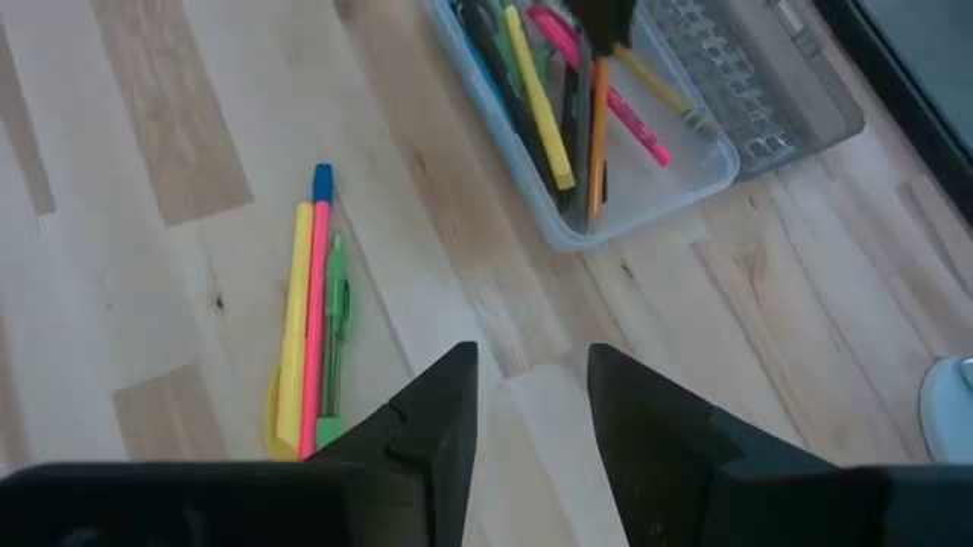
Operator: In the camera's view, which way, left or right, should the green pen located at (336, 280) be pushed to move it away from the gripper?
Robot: Left
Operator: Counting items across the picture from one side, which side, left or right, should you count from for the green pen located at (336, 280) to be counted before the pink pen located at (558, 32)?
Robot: Left
